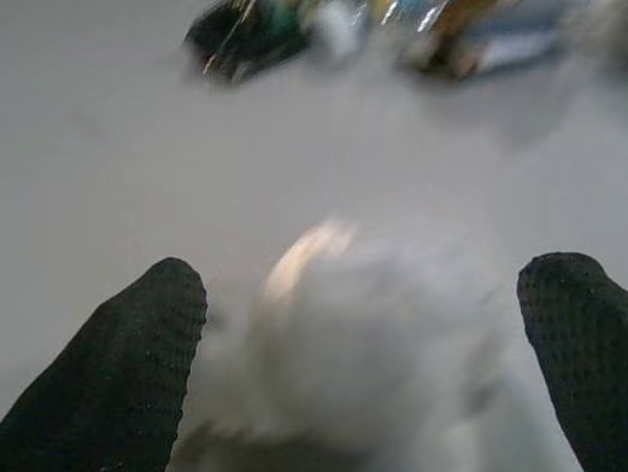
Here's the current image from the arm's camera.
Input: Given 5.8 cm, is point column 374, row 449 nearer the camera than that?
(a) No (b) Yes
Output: a
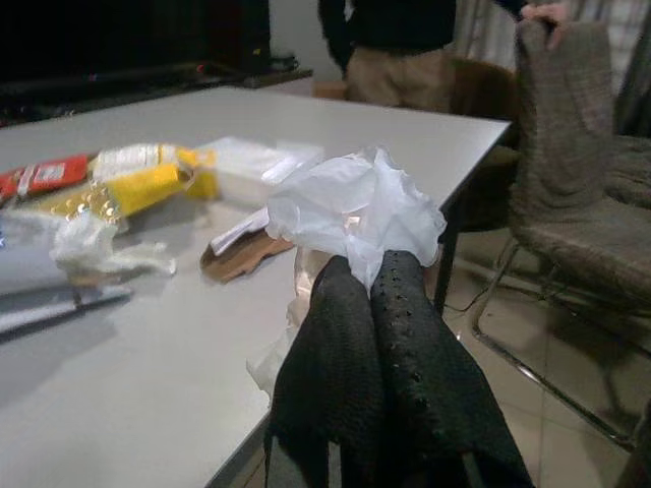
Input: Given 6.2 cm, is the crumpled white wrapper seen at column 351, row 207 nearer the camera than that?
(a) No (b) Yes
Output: a
